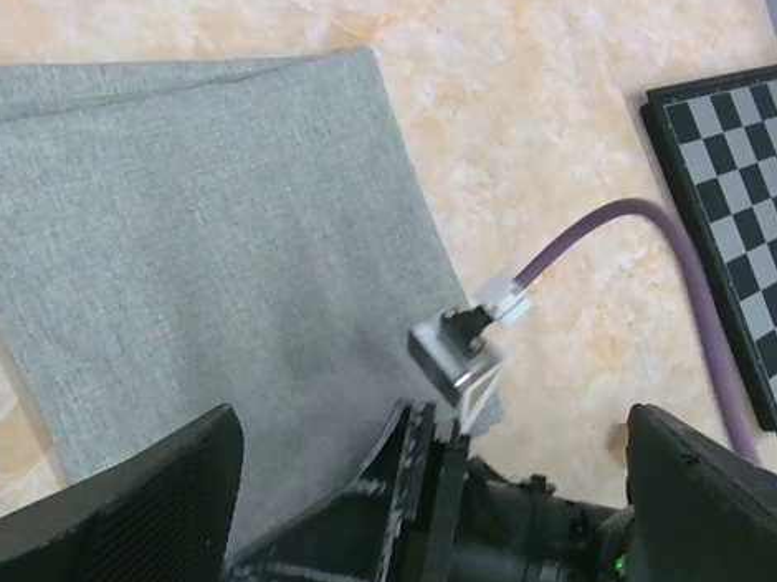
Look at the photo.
Lateral offset direction of the grey cloth pouch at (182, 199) relative to the TCP: left or right?
Answer: Hmm, left.
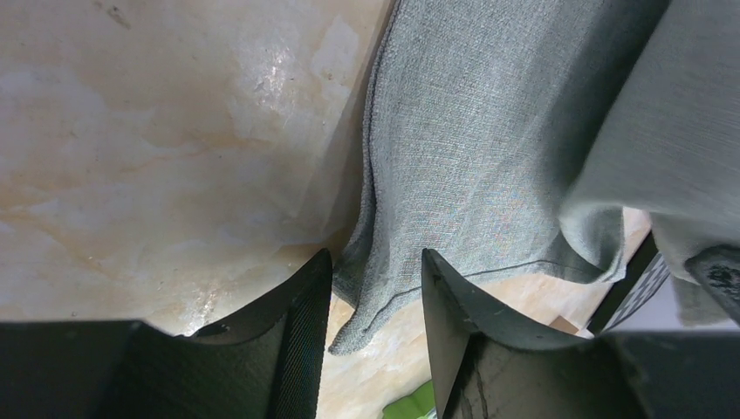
Lateral offset direction of the grey cloth pouch at (499, 72) relative to the TCP: left or right?
Answer: Hmm, right.
